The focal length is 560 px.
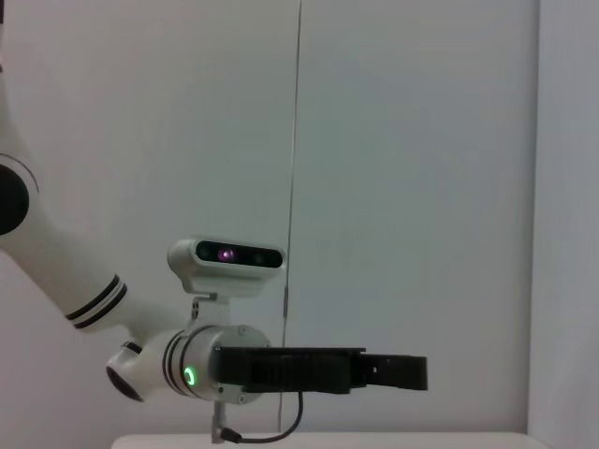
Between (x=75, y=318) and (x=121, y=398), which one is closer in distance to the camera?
(x=75, y=318)

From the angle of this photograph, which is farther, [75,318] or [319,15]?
[319,15]

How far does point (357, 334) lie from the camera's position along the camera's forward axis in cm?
79.8

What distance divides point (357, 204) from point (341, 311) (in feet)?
0.495

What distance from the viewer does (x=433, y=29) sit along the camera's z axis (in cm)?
79.7

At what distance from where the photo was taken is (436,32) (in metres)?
0.798

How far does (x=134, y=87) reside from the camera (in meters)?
0.733

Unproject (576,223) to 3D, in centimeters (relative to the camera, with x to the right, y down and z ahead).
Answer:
(35.3, -0.5, 74.8)

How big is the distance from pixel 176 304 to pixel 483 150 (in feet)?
1.576

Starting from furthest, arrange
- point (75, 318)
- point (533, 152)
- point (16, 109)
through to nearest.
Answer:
point (533, 152), point (16, 109), point (75, 318)

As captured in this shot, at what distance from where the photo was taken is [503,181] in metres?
0.824

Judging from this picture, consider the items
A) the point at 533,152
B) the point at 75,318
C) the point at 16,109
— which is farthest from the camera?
the point at 533,152

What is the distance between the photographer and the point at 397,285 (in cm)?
80.5

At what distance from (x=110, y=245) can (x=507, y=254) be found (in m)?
0.554

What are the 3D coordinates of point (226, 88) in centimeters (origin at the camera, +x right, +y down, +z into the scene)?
(-10.5, -18.3, 75.0)

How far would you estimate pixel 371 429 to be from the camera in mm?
806

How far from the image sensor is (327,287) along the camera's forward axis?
2.581 ft

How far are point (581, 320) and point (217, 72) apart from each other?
0.568m

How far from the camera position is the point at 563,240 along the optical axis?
770mm

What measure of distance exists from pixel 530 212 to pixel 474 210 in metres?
0.086

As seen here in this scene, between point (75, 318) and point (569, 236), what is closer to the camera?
point (75, 318)

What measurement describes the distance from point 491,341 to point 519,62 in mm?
407

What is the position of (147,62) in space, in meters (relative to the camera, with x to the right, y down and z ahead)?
(-0.204, -0.212, 0.735)
